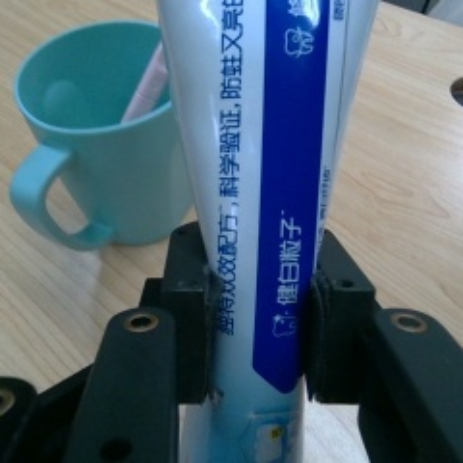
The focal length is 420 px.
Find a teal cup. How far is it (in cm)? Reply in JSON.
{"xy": [101, 145], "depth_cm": 17.9}
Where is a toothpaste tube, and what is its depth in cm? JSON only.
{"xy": [267, 164], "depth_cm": 7.2}
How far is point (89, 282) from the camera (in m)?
0.247
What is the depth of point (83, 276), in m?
0.250
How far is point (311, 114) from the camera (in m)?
0.069
